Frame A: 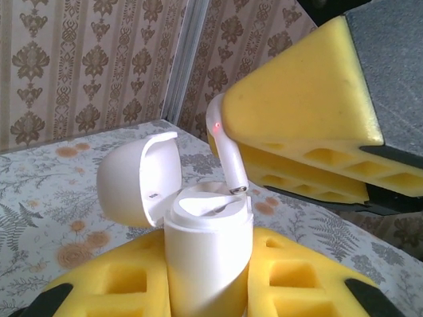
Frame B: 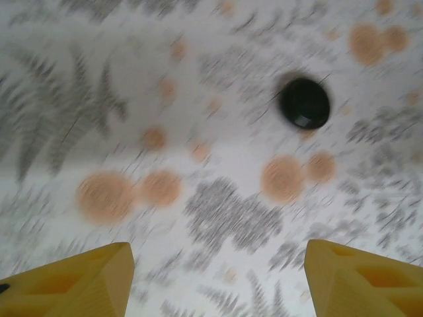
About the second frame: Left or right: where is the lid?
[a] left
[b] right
b
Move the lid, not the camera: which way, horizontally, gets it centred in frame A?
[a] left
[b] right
b
